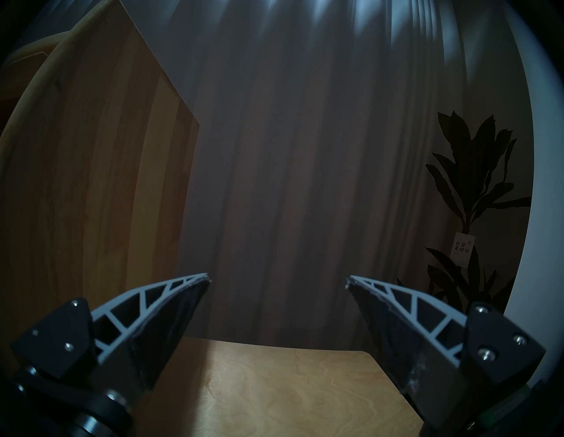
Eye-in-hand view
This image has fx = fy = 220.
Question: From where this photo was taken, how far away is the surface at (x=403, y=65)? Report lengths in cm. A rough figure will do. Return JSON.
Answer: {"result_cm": 95}

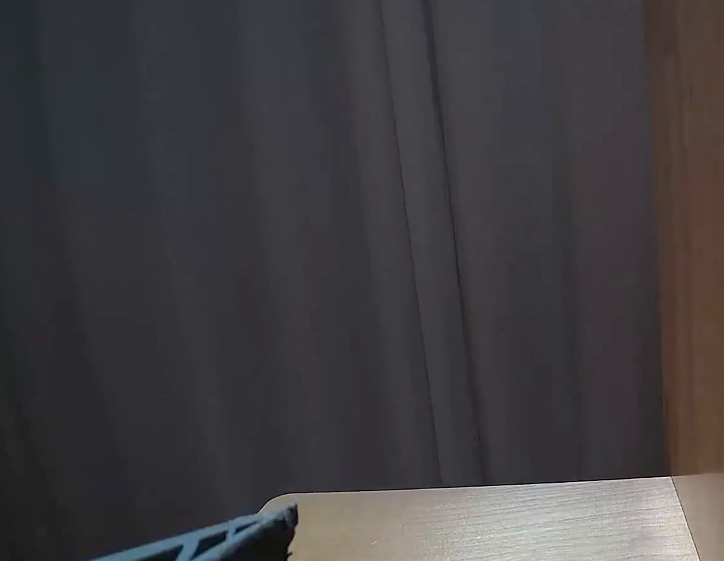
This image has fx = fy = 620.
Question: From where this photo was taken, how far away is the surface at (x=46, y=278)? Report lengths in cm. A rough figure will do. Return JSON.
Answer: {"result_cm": 128}

